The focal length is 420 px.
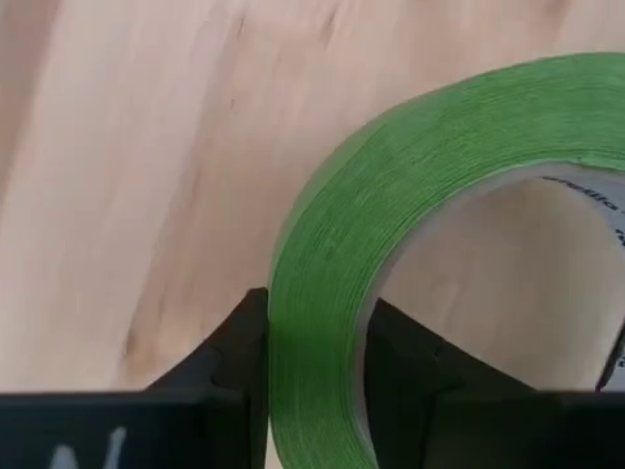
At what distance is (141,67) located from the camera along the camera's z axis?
119mm

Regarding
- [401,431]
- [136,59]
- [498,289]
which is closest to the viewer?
[401,431]

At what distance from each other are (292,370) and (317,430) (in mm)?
14

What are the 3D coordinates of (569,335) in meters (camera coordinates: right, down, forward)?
(0.085, 0.034, 0.146)

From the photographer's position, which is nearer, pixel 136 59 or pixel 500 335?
pixel 136 59

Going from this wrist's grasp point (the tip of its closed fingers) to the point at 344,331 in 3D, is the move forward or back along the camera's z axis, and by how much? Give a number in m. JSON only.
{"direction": "back", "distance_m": 0.024}

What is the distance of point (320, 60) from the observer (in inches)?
5.01

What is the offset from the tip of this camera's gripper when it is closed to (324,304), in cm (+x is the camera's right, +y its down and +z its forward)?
(0.2, -0.6, -2.4)

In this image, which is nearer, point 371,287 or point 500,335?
point 371,287

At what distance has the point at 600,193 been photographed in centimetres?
10.7

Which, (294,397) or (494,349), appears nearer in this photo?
(294,397)

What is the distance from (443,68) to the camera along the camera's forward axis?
0.438 feet

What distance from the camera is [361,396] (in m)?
0.089

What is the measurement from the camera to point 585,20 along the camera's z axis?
0.457 ft

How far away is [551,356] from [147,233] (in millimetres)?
137

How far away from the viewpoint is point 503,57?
0.447 feet

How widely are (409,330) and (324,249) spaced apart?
0.022 meters

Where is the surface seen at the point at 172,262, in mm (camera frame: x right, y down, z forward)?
(-43, 9, 127)

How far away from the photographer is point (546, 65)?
84 mm

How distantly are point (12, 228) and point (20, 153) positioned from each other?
0.023 m

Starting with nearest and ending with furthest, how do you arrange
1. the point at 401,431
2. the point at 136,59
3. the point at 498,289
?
the point at 401,431 → the point at 136,59 → the point at 498,289

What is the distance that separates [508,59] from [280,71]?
7.1cm

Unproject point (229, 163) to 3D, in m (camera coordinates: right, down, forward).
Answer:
(-0.025, -0.021, 0.126)

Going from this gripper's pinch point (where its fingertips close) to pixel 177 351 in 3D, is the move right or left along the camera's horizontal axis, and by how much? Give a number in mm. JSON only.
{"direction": "left", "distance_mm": 43}

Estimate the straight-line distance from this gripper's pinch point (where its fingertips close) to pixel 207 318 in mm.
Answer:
40

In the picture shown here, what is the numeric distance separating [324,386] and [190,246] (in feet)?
0.205

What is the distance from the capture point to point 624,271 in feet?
0.480
